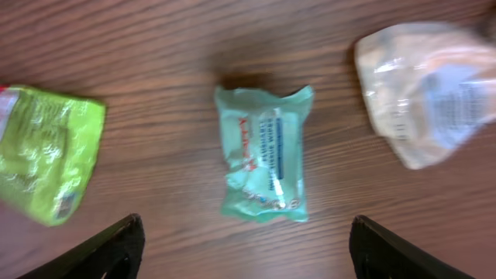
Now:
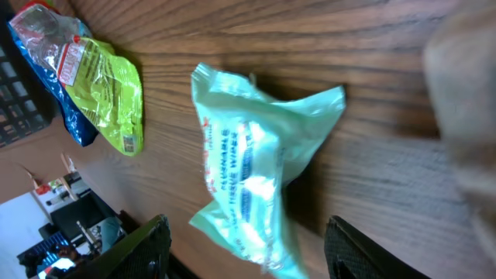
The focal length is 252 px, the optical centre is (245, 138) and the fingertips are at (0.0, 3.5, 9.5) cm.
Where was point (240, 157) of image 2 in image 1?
[275, 133]
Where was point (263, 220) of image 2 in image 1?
[294, 171]
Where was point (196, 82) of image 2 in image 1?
[221, 97]
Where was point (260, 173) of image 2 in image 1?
[289, 139]
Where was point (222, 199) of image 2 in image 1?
[261, 171]
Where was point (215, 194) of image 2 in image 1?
[254, 171]
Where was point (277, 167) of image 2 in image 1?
[298, 131]
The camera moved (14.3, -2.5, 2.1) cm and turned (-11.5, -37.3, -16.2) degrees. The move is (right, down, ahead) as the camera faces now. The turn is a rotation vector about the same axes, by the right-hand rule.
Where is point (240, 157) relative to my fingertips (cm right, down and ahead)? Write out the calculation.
Same point in image 1: (275, 133)
Lens distortion: small
With the camera's turn undone = (275, 133) rotated by (11.5, 37.3, 16.2) degrees = (500, 111)
Disparity in x = 500 - 240 = 260 px
Pixels from centre = 500 - 245 = 255 px
Depth = (focal length * move right - pixels from centre * move ahead) / disparity = (252 * 14.3 - 255 * 2.1) / 260 = (3603.6 - 535.5) / 260 = 3068.1 / 260 = 11.8 cm
Right of the camera = (x - centre x) * depth / focal length = (240 - 245) * 11.8 / 252 = -0.2 cm
Down from the camera = (y - centre y) * depth / focal length = (157 - 138) * 11.8 / 252 = 0.9 cm
Offset = (right, down, depth) - fingertips = (-0.2, 0.9, 11.8) - (0.0, 3.5, 9.5) = (-0.2, -2.6, 2.3) cm
Between the fingers? no
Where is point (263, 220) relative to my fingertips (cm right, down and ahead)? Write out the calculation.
Same point in image 1: (294, 171)
Lens distortion: small
With the camera's turn undone = (294, 171) rotated by (11.5, 37.3, 16.2) degrees = (511, 170)
Disparity in x = 511 - 263 = 248 px
Pixels from centre = 511 - 245 = 266 px
Depth = (focal length * move right - pixels from centre * move ahead) / disparity = (252 * 14.3 - 266 * 2.1) / 248 = (3603.6 - 558.6) / 248 = 3045 / 248 = 12.3 cm
Right of the camera = (x - centre x) * depth / focal length = (263 - 245) * 12.3 / 252 = 0.9 cm
Down from the camera = (y - centre y) * depth / focal length = (220 - 138) * 12.3 / 252 = 4.0 cm
Offset = (right, down, depth) - fingertips = (0.9, 4.0, 12.3) - (0.0, 3.5, 9.5) = (0.9, 0.5, 2.8) cm
Between the fingers? no
